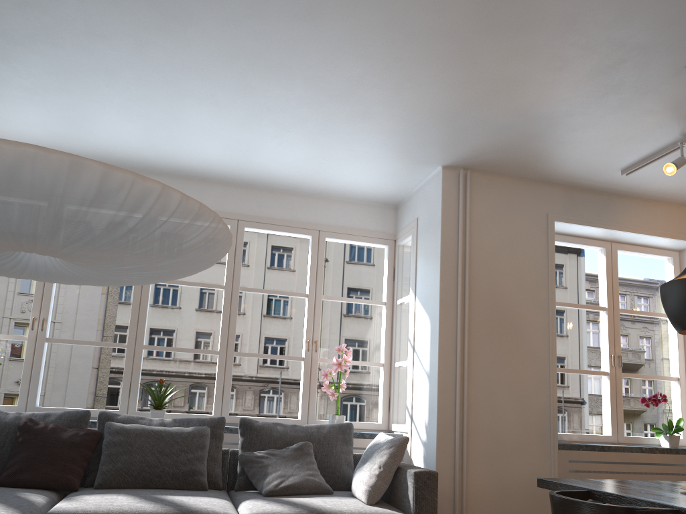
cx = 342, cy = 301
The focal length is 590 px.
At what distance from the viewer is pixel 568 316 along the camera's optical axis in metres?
50.5

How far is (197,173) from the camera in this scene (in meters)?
4.77

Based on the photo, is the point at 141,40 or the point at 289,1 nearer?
the point at 289,1

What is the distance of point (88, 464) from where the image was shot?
3.79m

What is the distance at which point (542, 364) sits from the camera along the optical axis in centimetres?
435

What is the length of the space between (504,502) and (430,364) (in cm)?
107

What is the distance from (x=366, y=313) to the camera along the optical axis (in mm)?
55696

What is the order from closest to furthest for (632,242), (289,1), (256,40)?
(289,1)
(256,40)
(632,242)

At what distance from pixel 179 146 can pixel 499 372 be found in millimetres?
2830

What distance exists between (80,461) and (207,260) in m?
1.90

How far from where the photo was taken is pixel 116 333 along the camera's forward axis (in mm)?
57974

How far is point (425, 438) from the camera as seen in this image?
4.21 m

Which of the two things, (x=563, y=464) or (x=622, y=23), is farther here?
(x=563, y=464)

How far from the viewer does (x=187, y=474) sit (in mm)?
3628

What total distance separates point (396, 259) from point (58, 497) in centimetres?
313

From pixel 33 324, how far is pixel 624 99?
13.7ft

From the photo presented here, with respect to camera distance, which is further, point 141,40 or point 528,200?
point 528,200

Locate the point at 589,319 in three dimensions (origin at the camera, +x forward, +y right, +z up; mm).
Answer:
(55621, 23178, -1698)

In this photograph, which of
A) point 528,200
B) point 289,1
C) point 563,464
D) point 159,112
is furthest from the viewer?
point 528,200

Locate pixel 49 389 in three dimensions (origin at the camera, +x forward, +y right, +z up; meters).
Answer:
(55.34, -27.38, -8.20)

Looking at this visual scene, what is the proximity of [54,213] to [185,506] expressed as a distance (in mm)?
1898

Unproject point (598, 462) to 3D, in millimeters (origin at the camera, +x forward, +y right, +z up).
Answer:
(4510, 1946, -1224)

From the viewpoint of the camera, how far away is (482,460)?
4.10 m
